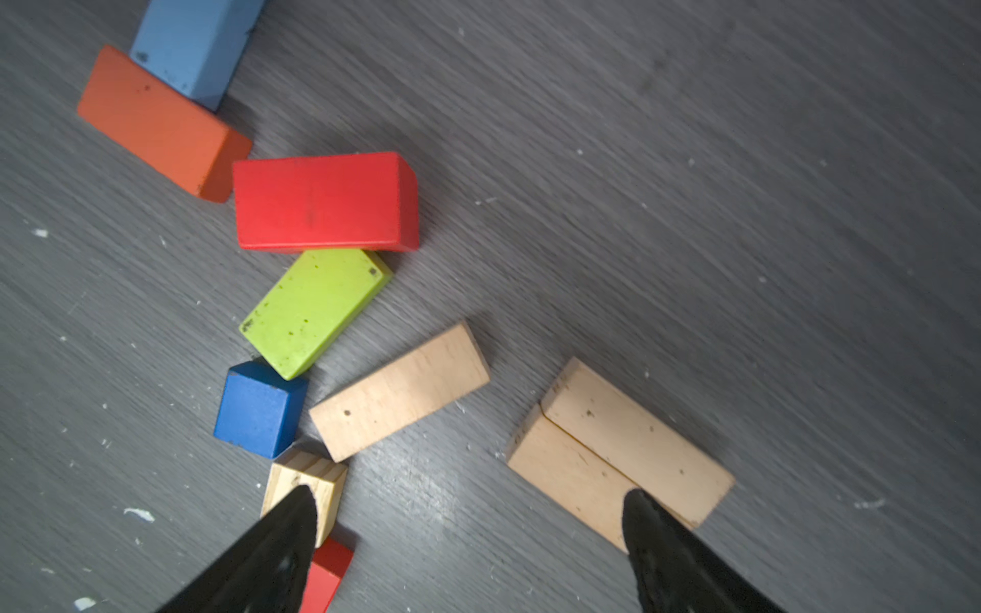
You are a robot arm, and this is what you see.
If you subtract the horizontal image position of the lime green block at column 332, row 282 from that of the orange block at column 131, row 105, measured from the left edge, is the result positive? no
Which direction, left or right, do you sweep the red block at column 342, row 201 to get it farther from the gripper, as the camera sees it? left
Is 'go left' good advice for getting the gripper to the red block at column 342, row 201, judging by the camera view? yes
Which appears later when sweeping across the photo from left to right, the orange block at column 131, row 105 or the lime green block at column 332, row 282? the lime green block
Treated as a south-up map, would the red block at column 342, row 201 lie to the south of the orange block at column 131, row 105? no
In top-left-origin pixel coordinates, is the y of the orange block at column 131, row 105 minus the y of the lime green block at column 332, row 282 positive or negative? negative
